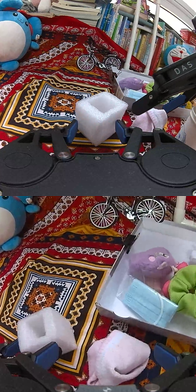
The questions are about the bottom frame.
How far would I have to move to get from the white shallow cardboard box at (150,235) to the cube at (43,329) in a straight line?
26.7 centimetres
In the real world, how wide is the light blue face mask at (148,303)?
4.0 centimetres
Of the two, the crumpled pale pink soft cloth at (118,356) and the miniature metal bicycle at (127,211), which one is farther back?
the miniature metal bicycle
